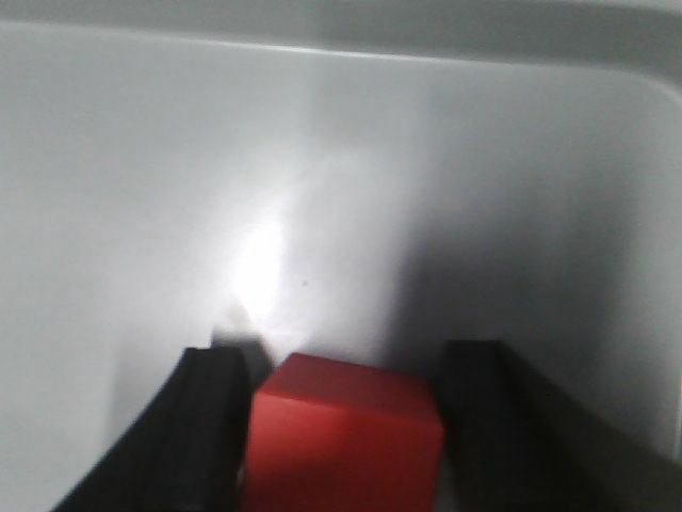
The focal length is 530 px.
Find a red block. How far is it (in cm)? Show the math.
Position in the image: (346, 436)
Edges: (250, 430), (441, 451)
Apparent size = √((441 − 250)² + (451 − 430)²) = 192 px
Physical size ≈ 3.4 cm
Distance = focal length × physical size / apparent size = 530 × 3.4 / 192 = 9.4 cm
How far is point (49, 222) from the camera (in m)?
0.139
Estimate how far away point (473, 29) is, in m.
0.115
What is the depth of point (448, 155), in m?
0.127
